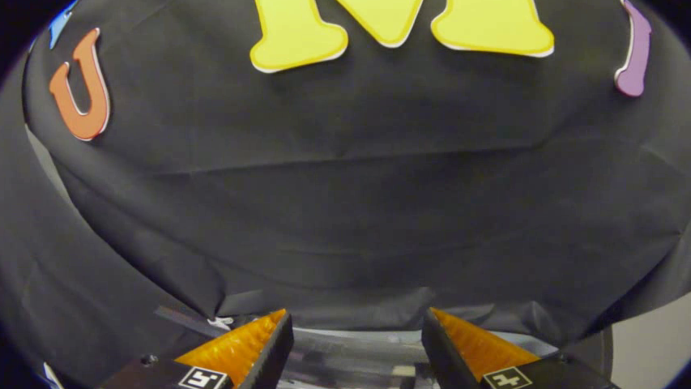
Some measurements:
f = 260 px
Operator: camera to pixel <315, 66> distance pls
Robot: 11.6 inches.
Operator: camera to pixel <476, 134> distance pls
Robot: 12.9 inches.
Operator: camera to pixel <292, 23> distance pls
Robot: 9.6 inches.
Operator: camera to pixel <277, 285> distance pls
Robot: 28.5 inches.
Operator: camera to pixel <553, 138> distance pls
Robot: 11.8 inches.
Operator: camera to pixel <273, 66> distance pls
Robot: 11.5 inches.
